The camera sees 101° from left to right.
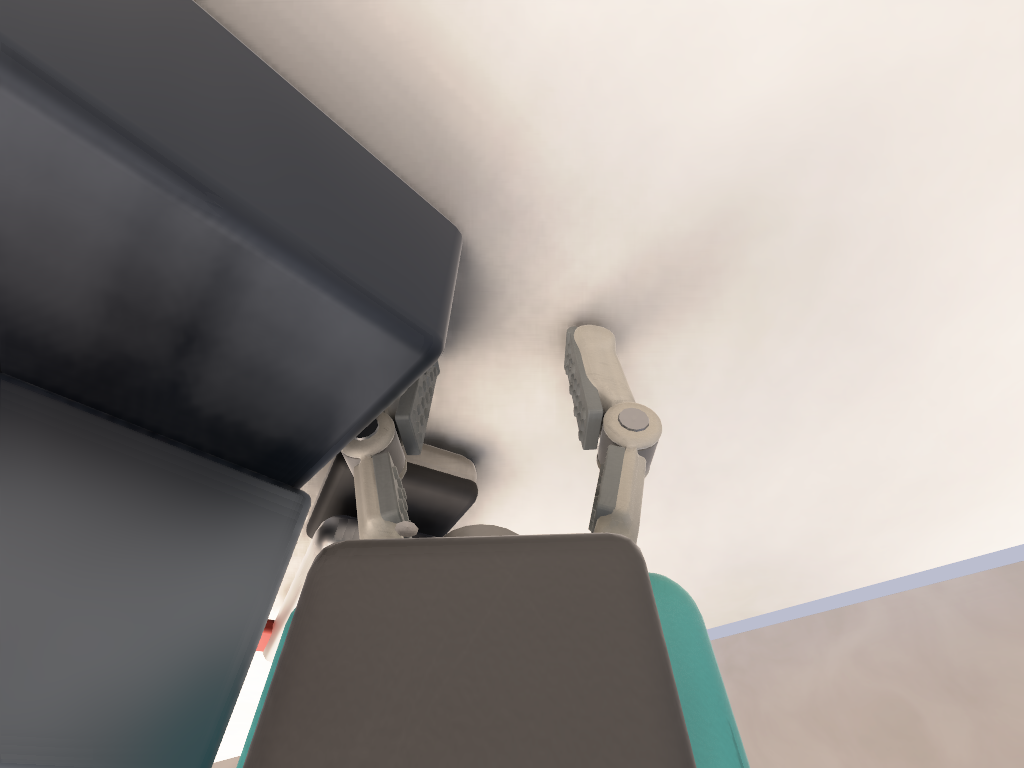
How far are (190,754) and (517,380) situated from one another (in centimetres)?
10.9

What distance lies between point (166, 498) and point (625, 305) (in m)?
0.114

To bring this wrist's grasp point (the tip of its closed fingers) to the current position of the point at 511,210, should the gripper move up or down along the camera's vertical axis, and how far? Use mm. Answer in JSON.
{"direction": "up", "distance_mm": 38}

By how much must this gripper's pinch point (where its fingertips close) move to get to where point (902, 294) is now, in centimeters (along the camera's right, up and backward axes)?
(11.5, 2.1, 0.0)

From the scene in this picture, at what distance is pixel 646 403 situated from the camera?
15.0cm

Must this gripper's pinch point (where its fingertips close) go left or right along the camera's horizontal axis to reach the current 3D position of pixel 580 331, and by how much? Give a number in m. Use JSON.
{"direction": "right", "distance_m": 0.022}

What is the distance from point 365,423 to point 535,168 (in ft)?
0.223

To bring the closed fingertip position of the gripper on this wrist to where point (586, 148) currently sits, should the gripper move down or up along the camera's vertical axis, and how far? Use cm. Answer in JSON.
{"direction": "up", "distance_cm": 4.8}

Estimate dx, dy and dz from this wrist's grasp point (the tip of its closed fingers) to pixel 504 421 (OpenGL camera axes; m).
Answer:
(0.000, -0.018, -0.036)

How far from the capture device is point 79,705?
0.186 ft

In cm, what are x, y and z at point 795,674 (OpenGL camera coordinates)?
(154.7, -158.5, -229.4)

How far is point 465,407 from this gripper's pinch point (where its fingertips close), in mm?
35

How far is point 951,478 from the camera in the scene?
18.4 centimetres

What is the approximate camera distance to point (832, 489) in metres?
0.189

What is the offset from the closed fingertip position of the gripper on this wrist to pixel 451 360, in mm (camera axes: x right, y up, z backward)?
(-16, 3, -15)

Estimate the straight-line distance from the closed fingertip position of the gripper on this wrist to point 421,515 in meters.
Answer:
0.073

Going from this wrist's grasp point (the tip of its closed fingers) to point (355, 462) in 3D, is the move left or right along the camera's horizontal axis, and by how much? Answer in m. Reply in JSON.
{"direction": "left", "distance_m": 0.031}

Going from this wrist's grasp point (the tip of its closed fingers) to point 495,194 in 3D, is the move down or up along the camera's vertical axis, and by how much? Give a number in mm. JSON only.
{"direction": "up", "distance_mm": 41}

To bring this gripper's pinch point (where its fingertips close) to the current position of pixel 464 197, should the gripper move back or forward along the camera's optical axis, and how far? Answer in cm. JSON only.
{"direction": "back", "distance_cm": 1.9}

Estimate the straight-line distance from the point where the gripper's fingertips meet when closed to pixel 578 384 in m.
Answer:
0.024
